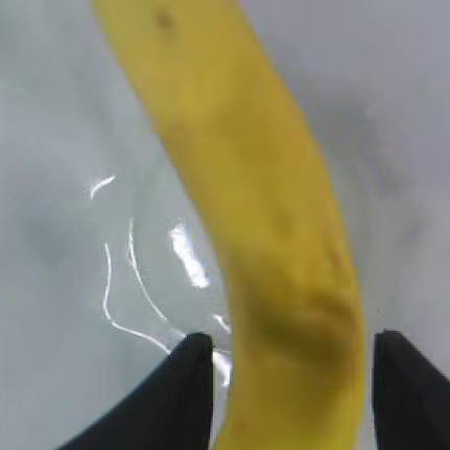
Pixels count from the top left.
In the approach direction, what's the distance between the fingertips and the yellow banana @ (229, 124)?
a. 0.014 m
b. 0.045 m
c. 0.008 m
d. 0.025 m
b.
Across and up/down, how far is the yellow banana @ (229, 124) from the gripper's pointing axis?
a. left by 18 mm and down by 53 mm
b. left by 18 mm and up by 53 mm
b.
